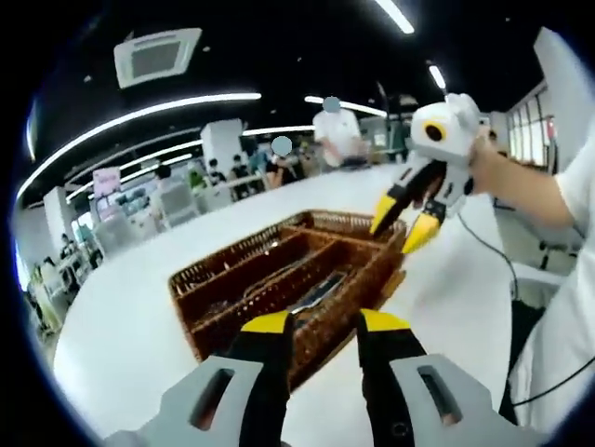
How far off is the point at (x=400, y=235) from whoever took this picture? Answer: 25.6 centimetres
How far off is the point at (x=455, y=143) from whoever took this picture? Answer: 14.7 centimetres
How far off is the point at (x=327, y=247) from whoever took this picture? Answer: 27.9 centimetres
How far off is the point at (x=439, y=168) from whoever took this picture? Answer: 18.4 centimetres
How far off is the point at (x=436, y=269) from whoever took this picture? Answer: 23.3 centimetres
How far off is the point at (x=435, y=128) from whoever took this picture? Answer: 15.5 centimetres
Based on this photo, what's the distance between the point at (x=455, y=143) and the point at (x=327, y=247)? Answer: 21.2 centimetres
